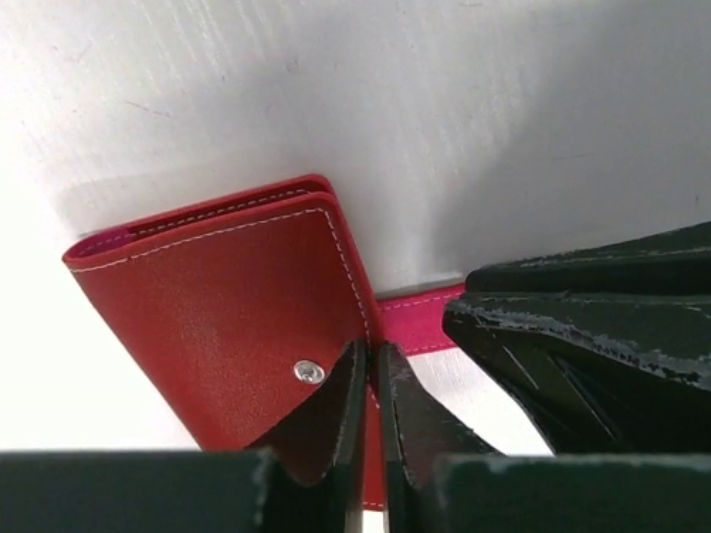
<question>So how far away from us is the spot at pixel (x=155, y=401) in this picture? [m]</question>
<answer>Roughly 0.205 m.</answer>
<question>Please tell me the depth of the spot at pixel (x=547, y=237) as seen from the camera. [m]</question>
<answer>Roughly 0.140 m.</answer>
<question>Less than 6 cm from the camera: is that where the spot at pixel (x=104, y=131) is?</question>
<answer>No.</answer>
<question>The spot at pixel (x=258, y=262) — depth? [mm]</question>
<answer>Roughly 149 mm.</answer>
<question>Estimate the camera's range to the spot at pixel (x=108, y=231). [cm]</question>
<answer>Roughly 16.2 cm.</answer>
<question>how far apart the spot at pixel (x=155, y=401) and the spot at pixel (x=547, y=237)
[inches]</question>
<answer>Roughly 5.9 in.</answer>
